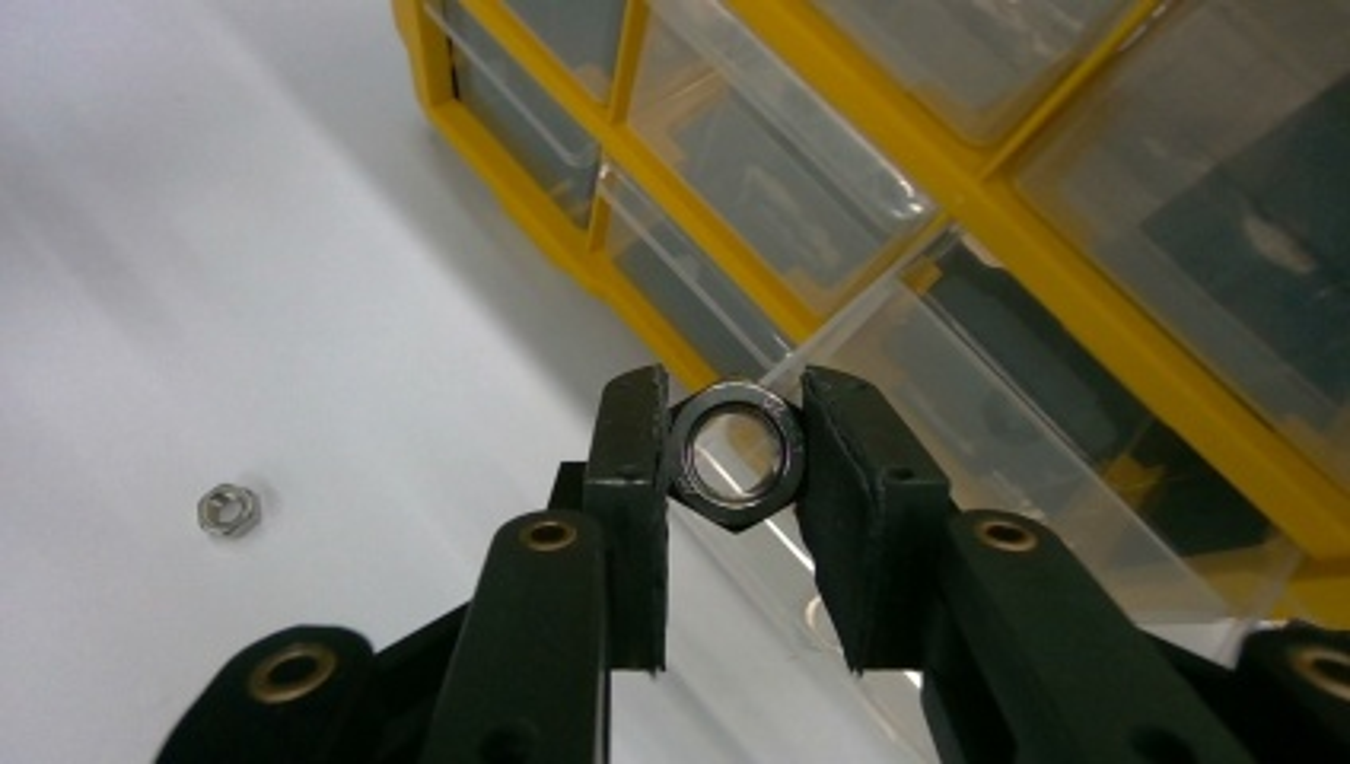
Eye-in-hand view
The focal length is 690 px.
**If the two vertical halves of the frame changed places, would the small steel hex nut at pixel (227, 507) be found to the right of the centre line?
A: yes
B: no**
A

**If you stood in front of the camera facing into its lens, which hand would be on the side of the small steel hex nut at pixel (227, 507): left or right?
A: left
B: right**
B

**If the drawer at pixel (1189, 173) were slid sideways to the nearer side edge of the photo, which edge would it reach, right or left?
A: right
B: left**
A

